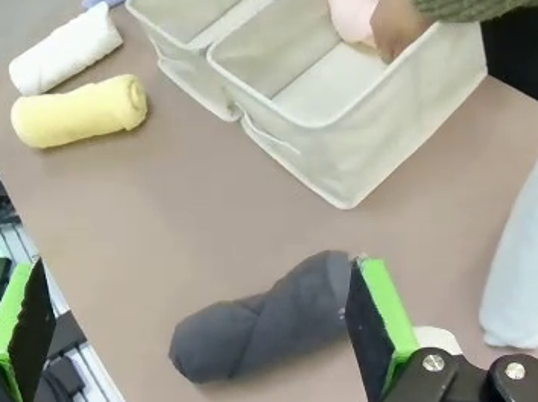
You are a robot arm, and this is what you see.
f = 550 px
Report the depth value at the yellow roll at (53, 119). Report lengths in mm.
836
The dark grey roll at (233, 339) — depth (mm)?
492
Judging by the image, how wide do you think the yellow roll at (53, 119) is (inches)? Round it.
3
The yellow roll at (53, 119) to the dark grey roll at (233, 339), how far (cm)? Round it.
47
